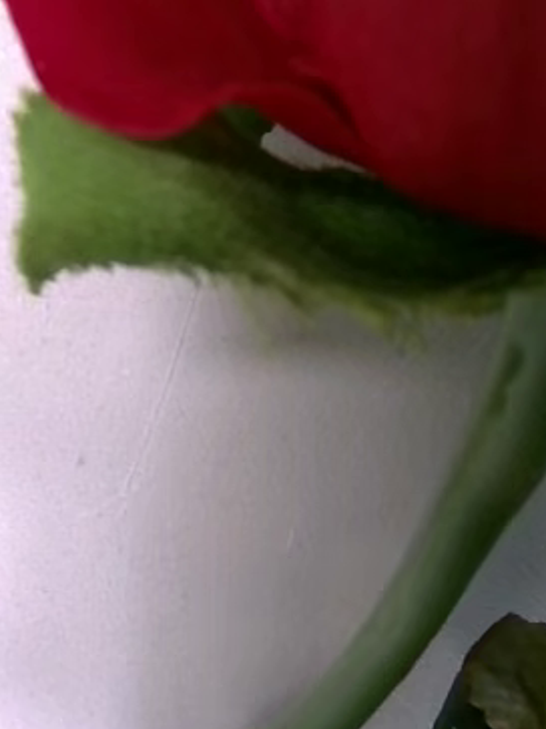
From the lens, point 147,440 is about 8.3 cm away.
The depth of point 67,448 is 8.4 cm.
Seen from the camera, point 71,456 lies at a depth of 8.4 cm.
